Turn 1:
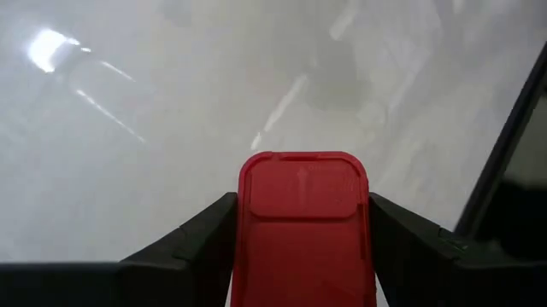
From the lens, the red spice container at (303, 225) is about 0.091 meters away.
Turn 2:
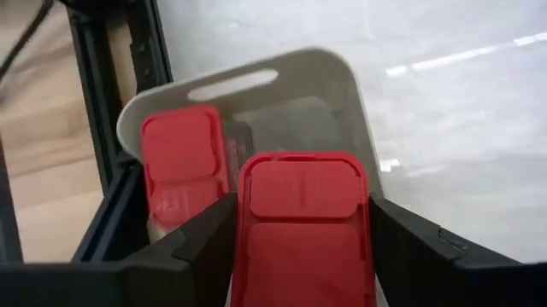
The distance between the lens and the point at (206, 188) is 0.148 meters.
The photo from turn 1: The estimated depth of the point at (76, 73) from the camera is 0.308 meters.
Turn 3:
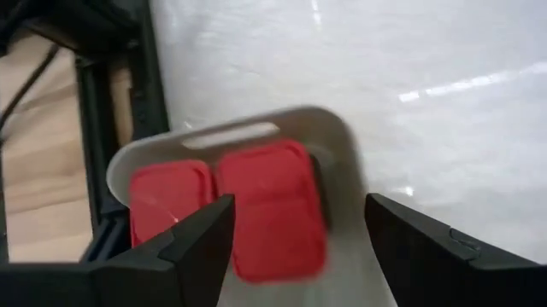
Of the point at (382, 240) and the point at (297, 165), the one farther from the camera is the point at (297, 165).
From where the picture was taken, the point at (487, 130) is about 0.191 meters away.
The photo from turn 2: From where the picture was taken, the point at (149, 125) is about 0.157 meters away.
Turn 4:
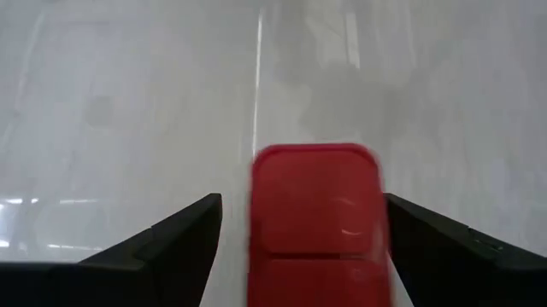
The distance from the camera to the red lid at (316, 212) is 0.087 meters.
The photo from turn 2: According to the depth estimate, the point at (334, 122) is 0.223 meters from the camera.
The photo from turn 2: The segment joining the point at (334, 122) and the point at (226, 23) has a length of 0.127 meters.
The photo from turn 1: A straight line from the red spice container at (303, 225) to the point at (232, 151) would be 0.204 meters long.
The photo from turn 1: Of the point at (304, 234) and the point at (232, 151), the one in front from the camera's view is the point at (304, 234).
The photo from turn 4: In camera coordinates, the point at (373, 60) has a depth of 0.197 meters.
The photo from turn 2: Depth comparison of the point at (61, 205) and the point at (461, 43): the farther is the point at (61, 205).
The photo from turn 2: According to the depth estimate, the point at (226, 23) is 0.238 meters from the camera.
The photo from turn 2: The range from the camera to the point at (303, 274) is 0.086 meters.
